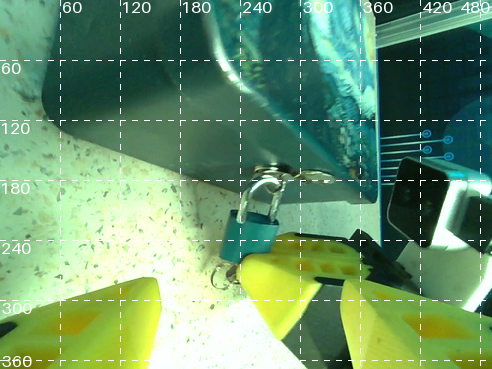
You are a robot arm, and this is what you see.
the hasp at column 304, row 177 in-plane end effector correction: 0.023 meters to the right and 0.016 meters up
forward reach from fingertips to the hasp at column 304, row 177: 0.052 meters
